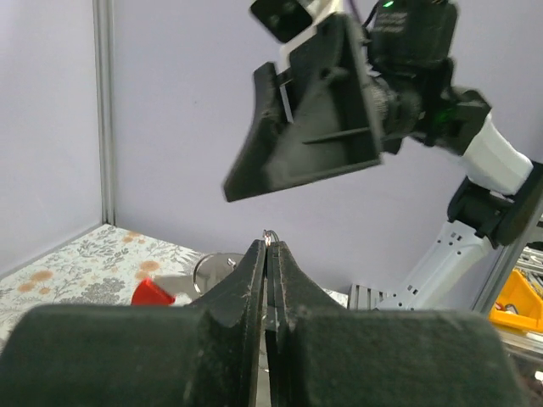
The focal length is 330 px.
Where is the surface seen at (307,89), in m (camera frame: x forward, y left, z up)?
(0.204, -0.021, 0.073)

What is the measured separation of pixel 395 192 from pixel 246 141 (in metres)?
0.605

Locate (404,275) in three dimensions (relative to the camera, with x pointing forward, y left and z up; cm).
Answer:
(82.6, -32.9, -17.1)

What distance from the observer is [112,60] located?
0.821 metres

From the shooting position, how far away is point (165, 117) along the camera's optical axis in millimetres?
840

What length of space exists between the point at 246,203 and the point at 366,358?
84.2 cm

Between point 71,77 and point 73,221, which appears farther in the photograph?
point 73,221

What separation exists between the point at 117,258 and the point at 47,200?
213 mm

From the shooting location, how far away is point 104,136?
887 mm

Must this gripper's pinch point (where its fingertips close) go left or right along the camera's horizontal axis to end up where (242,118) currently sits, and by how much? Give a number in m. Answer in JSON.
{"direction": "left", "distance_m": 0.071}

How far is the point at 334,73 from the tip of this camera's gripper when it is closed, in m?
0.121

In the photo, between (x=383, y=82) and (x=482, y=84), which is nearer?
(x=383, y=82)

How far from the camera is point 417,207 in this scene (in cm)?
75.9

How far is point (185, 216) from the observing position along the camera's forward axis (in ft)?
3.049

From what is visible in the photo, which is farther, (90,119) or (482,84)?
(90,119)

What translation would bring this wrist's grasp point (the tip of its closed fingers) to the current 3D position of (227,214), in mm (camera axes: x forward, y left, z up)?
(744, 120, 0)

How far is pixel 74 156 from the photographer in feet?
2.708

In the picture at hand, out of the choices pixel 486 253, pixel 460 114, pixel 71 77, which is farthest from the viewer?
pixel 71 77

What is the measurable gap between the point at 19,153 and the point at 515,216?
0.908 metres

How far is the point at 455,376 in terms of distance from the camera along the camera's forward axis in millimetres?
29

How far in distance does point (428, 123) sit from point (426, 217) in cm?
50.8

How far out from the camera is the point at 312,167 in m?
0.194

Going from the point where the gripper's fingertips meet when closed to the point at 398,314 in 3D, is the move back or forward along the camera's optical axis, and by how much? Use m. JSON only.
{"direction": "back", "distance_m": 0.116}

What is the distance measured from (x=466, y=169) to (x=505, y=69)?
35.7 cm

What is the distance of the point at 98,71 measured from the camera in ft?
2.694

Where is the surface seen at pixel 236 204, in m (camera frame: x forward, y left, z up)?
(0.877, 0.099, 0.008)

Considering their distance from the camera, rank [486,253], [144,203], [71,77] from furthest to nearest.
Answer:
[144,203], [71,77], [486,253]
